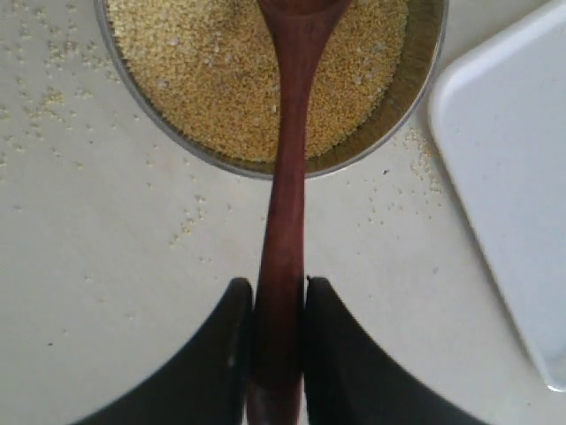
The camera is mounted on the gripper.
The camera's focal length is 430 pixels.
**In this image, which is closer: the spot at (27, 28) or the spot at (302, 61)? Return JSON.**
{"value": "spot at (302, 61)"}

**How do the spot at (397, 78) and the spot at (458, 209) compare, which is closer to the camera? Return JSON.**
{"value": "spot at (397, 78)"}

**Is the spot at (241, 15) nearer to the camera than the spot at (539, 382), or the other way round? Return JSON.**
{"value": "spot at (241, 15)"}

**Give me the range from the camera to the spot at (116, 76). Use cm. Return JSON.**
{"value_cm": 21.2}

